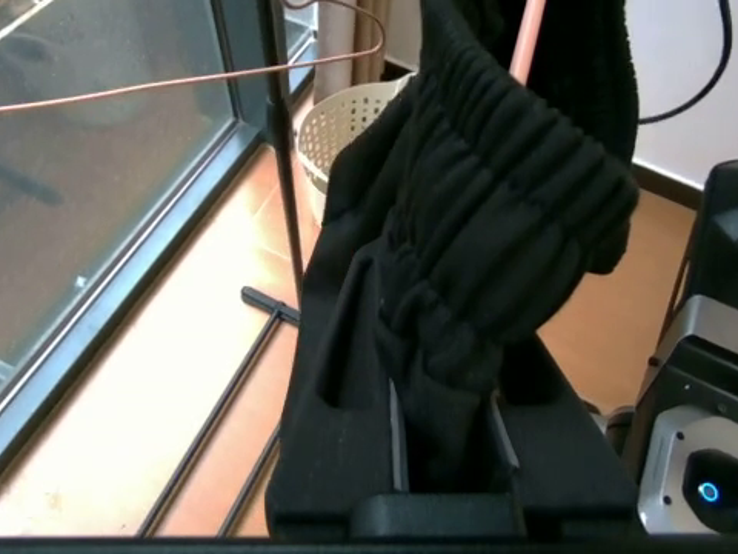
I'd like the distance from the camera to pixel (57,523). It's 44.1 inches away.
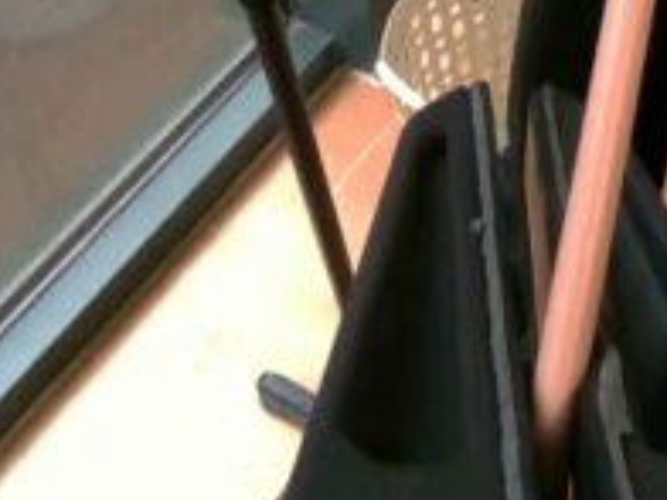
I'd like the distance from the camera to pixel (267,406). It's 54.4 inches away.
